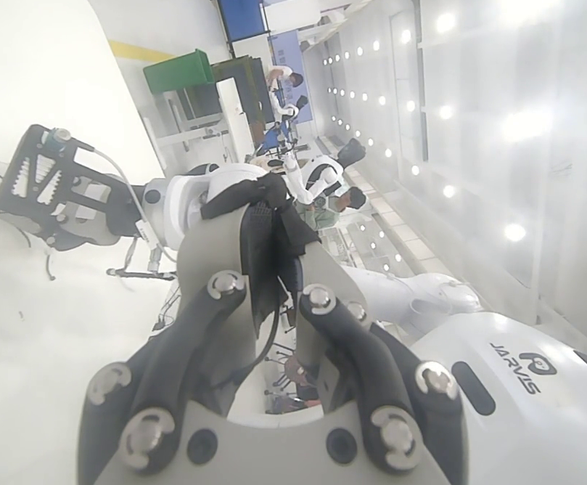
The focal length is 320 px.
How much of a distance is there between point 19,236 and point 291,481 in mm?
443

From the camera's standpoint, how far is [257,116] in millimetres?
2929

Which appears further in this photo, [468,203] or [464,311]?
[468,203]

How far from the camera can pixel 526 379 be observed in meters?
0.392

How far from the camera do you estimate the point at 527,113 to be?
4291 millimetres

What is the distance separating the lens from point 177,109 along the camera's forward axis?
8.705ft

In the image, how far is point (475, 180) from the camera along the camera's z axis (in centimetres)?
541.6

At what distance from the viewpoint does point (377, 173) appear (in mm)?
7242

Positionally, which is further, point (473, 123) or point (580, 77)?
point (473, 123)

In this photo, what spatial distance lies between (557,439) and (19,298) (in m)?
0.576

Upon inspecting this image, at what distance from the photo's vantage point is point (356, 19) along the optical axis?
6145 mm

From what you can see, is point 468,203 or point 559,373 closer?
point 559,373

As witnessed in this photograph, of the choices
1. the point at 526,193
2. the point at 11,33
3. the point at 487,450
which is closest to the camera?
the point at 487,450

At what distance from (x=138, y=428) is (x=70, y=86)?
625mm

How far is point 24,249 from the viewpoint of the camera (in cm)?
36.9

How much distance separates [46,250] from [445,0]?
6.474 m

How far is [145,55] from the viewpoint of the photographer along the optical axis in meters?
2.419

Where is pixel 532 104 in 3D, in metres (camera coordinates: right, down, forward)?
(3.098, -1.817, 4.206)

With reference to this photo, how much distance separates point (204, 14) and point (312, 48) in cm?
231.2

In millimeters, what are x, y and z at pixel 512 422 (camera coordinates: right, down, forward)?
(226, 184, 364)

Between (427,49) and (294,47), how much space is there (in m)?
2.432

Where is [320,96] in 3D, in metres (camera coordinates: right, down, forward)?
(0.546, -3.055, 6.494)

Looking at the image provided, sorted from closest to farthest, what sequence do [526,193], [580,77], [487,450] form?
[487,450] < [580,77] < [526,193]
